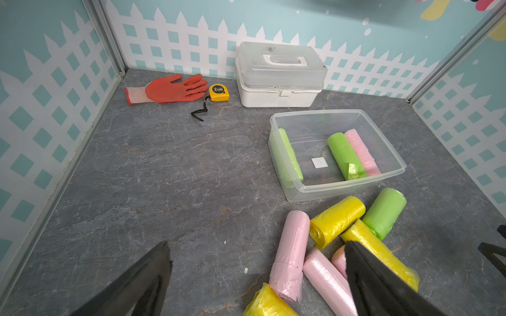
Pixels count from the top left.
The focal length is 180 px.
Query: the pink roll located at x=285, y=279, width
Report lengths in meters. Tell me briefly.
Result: I'd say 0.048 m.
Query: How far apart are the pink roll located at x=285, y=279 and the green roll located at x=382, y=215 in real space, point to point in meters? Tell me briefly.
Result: It comes to 0.259 m.
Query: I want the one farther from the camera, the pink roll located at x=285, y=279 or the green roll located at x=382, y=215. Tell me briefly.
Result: The green roll is farther.
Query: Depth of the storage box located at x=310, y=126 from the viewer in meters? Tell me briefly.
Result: It's roughly 0.498 m from the lens.
